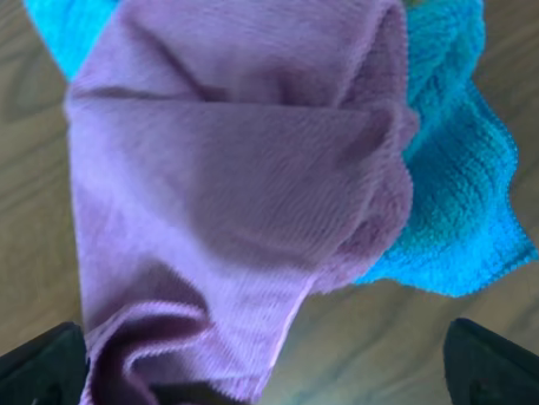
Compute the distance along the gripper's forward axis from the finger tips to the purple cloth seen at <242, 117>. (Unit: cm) About 5.8 cm along the axis.
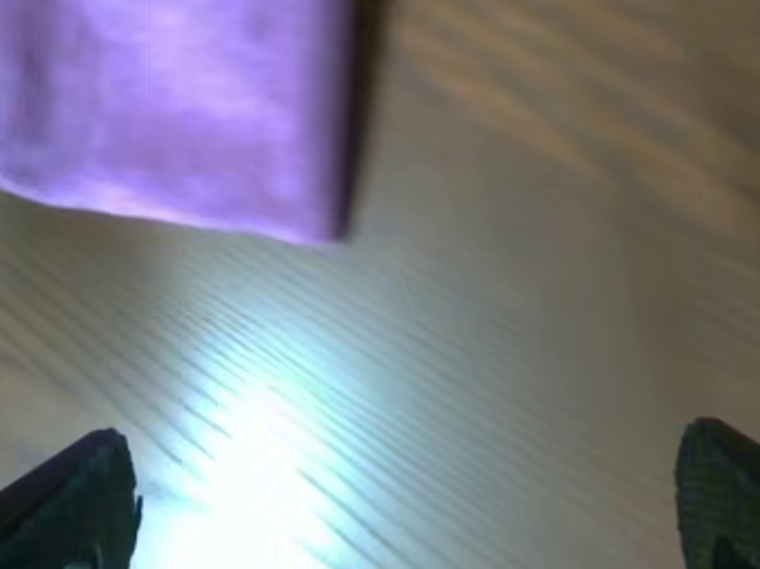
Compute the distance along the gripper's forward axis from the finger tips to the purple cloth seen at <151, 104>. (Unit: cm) About 18.7 cm along the axis.
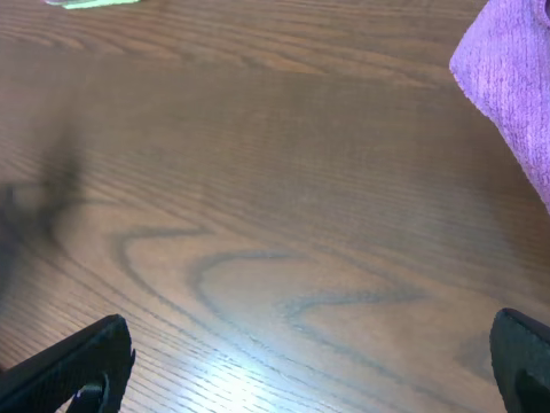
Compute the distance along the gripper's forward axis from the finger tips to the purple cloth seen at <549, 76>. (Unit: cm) About 18.9 cm along the axis.
